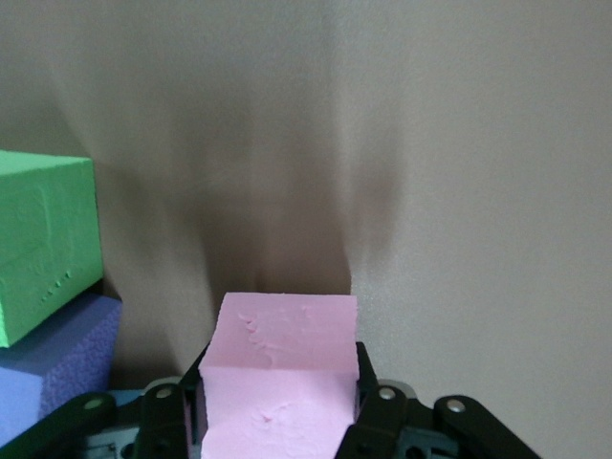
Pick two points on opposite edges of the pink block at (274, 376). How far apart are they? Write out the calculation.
Physical size ≈ 5.3 cm
Edges: (202, 376), (358, 376)
Apparent size = 358 − 202 = 156 px
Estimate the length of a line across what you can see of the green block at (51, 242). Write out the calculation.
Physical size ≈ 6.7 cm
Edges: (51, 156), (51, 314)
Apparent size = 314 − 156 = 158 px
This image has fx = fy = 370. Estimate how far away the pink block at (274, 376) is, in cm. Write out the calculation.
Depth = focal length × physical size / apparent size = 370 × 5.3 / 156 = 12.6 cm
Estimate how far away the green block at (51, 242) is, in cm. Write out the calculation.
Depth = focal length × physical size / apparent size = 370 × 6.7 / 158 = 15.7 cm
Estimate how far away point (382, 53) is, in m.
0.155
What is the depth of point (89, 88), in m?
0.160
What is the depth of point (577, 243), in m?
0.178
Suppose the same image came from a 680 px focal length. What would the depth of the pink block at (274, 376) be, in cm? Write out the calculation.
Depth = focal length × physical size / apparent size = 680 × 5.3 / 156 = 23.1 cm
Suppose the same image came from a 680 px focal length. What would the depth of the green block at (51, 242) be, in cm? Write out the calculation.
Depth = focal length × physical size / apparent size = 680 × 6.7 / 158 = 28.8 cm
